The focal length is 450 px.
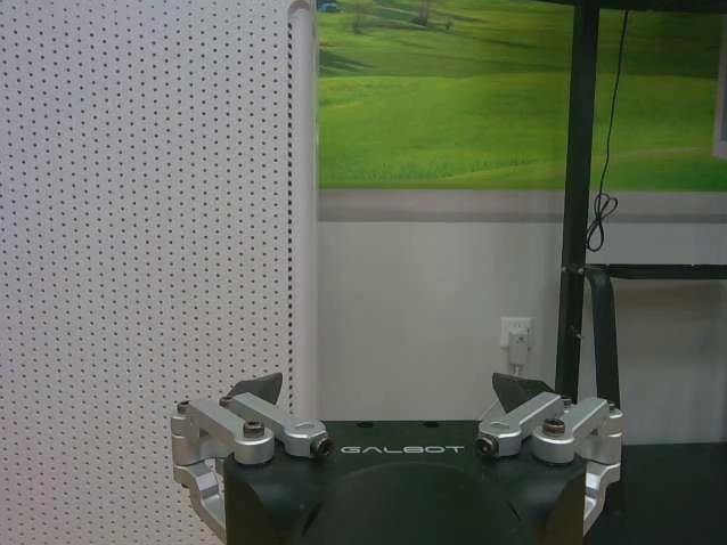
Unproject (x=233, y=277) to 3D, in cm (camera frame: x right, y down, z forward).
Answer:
(-18.9, 0.8, 65.0)

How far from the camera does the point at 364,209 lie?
116.5 cm

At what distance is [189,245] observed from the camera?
644 mm

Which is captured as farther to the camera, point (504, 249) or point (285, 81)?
point (504, 249)

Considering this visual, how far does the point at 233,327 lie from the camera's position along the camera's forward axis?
657mm

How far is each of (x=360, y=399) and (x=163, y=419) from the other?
2.101 ft

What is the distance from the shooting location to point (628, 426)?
123.1cm

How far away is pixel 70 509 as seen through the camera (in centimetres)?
67.3

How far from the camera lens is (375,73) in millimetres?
1137

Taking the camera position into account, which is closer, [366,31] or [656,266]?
[656,266]

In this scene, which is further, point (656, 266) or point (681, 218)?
point (681, 218)

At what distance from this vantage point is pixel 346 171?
45.50 inches

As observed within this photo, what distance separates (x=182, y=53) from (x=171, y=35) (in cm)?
2.7

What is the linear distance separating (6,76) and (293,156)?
0.403 meters

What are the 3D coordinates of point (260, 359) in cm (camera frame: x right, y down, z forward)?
(-15.2, 12.9, 66.2)

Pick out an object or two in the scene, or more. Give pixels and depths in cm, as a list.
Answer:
- white wall socket [517,336]: 118.5 cm

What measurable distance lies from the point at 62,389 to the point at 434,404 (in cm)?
86.8

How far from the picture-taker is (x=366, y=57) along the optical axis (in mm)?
1134
